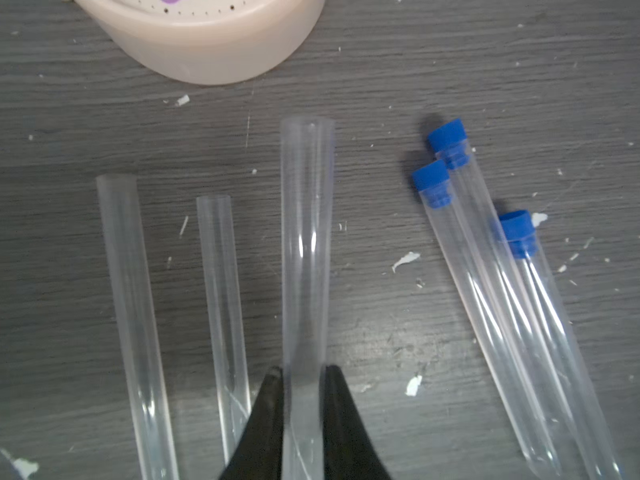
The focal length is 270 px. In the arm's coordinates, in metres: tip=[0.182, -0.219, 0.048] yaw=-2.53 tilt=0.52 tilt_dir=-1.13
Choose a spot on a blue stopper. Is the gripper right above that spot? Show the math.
Blue stopper: pixel (431, 177)
Going straight down, the gripper lands at: (288, 344)
Offset right in the image ≈ 0.068 m
Offset up in the image ≈ 0.076 m
Image right, in the arm's axes = (cos(yaw), sin(yaw)) = (cos(-2.53), sin(-2.53)) = (-0.819, -0.574)
Image up, in the arm's axes = (-sin(yaw), cos(yaw)) = (0.574, -0.819)
Move = offset right × image right + offset up × image up = 0.068 × (-0.819, -0.574) + 0.076 × (0.574, -0.819) = (-0.012, -0.101) m
Goal = tip + move = (0.182, -0.219) + (-0.012, -0.101) = (0.170, -0.320) m
Length of the move = √((-0.012)² + (-0.101)²) = 0.102 m
Lined up (within 0.02 m)? 0.102 ≥ 0.02, so no
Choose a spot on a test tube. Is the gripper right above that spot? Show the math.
Test tube: pixel (117, 187)
Going straight down, the gripper lands at: (288, 344)
Offset right in the image ≈ -0.082 m
Offset up in the image ≈ 0.072 m
Image right, in the arm's axes = (cos(yaw), sin(yaw)) = (cos(-2.53), sin(-2.53)) = (-0.819, -0.574)
Image up, in the arm's axes = (-sin(yaw), cos(yaw)) = (0.574, -0.819)
Move = offset right × image right + offset up × image up = -0.082 × (-0.819, -0.574) + 0.072 × (0.574, -0.819) = (0.108, -0.012) m
Goal = tip + move = (0.182, -0.219) + (0.108, -0.012) = (0.290, -0.231) m
Length of the move = √(0.108² + (-0.012)²) = 0.109 m
Lined up (within 0.02 m)? 0.109 ≥ 0.02, so no
